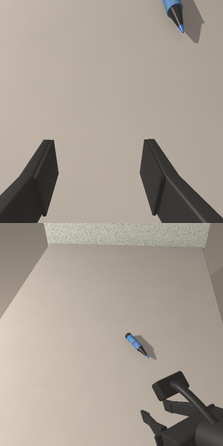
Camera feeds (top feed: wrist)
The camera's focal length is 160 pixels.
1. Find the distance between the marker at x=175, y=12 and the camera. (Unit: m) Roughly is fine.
0.20
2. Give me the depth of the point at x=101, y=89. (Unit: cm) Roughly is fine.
16
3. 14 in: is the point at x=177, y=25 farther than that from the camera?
No
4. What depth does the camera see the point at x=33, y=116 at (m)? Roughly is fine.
0.15
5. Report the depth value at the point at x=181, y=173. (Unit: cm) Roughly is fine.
13
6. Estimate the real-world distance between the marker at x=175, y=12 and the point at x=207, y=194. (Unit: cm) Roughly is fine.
19
